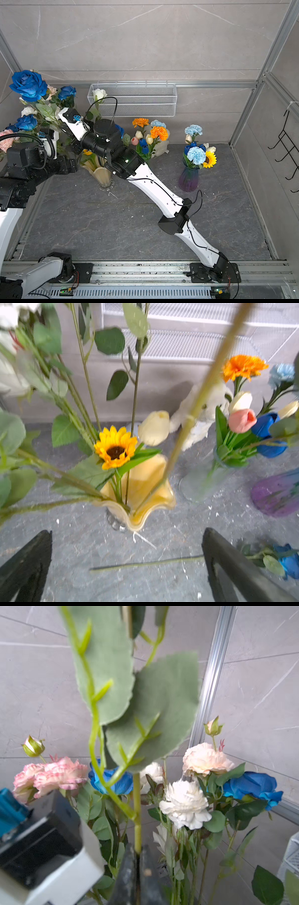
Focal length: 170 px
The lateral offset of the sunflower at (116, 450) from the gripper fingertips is 1.7 cm left.
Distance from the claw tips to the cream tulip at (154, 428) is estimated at 12.9 cm.
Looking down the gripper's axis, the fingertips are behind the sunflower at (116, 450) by 17.2 cm.
